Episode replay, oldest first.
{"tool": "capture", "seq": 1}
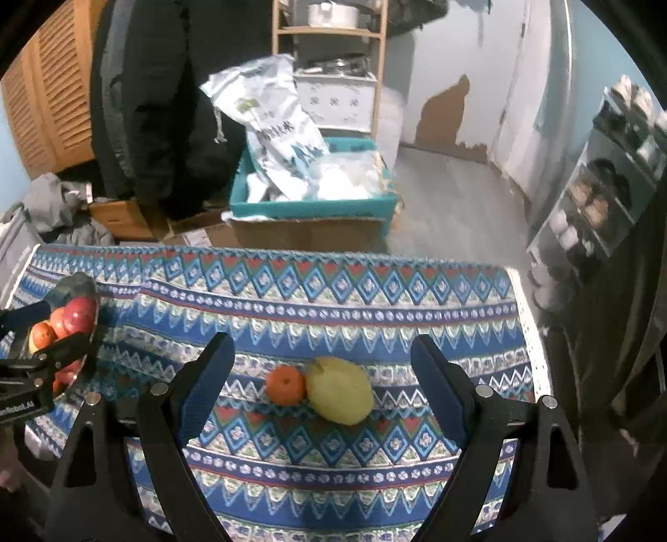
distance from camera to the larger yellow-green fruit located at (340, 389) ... 0.226 meters.
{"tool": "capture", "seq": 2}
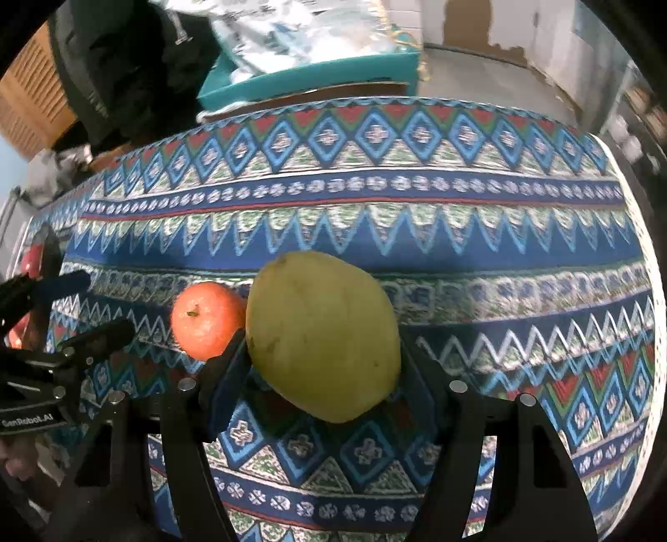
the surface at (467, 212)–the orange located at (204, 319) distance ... 0.167 meters.
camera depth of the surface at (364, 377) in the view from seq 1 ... 0.241 meters.
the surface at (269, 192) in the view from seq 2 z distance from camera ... 0.180 meters.
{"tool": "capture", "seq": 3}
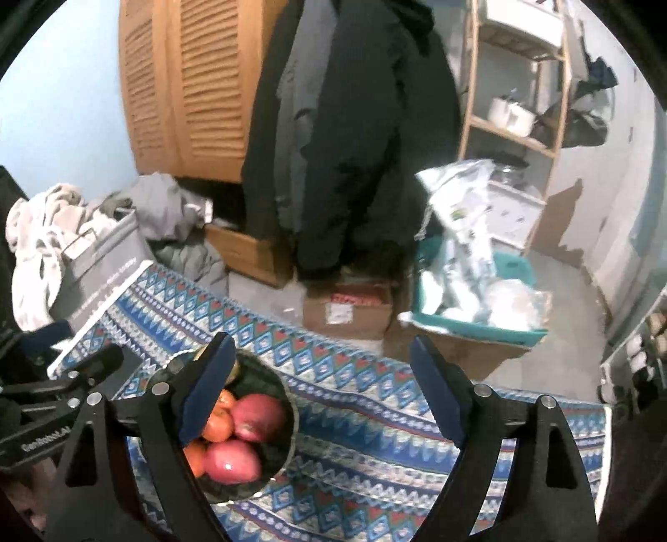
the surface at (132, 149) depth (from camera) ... 0.835 meters.
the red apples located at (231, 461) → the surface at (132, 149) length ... 1.236 meters.
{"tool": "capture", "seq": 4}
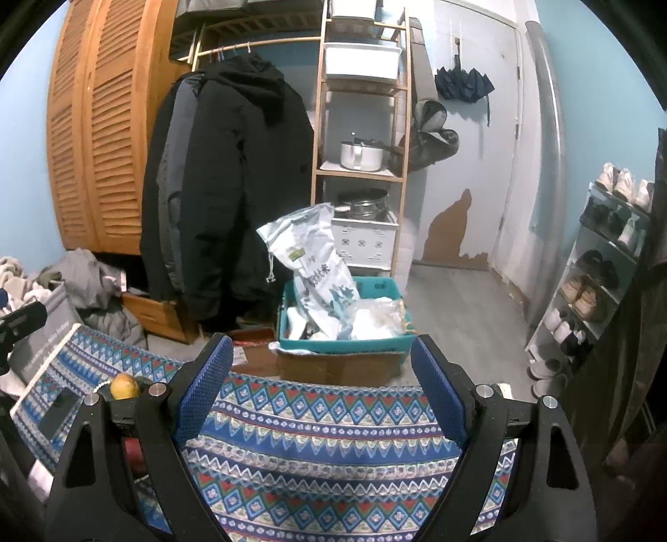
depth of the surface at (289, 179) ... 0.737 meters.
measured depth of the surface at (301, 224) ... 0.657 meters.
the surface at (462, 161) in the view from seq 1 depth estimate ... 1.418 meters.
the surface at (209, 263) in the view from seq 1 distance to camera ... 0.353 meters.
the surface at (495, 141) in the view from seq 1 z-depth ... 1.301 meters.
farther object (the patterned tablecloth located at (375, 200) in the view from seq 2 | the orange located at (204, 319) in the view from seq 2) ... The patterned tablecloth.
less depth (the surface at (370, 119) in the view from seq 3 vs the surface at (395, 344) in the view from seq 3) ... The surface at (370, 119) in the view from seq 3.
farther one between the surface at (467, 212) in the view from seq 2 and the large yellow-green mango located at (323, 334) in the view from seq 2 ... The surface at (467, 212) in the view from seq 2.
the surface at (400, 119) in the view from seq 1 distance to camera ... 0.918 meters.
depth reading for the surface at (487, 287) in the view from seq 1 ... 0.330 meters.
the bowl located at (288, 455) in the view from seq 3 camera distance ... 0.240 meters.
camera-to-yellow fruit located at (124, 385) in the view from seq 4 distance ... 0.337 meters.
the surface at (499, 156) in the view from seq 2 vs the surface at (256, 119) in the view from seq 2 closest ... The surface at (499, 156) in the view from seq 2.
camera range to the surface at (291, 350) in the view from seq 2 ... 0.080 meters.
